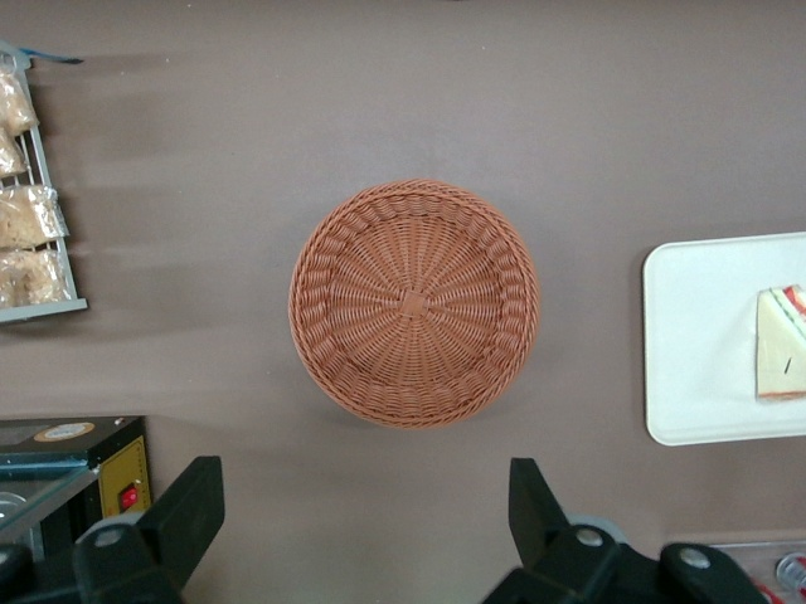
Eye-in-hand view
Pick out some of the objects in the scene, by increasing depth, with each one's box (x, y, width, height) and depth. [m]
- black and yellow machine: [0, 417, 151, 143], 0.512 m
- packaged bread: [0, 263, 19, 47], 0.571 m
- packaged bread: [0, 185, 67, 64], 0.578 m
- packaged bread: [0, 249, 71, 57], 0.579 m
- gray wire basket: [0, 40, 87, 283], 0.599 m
- brown wicker basket: [290, 180, 249, 248], 0.612 m
- white rectangular tray: [644, 233, 162, 212], 0.621 m

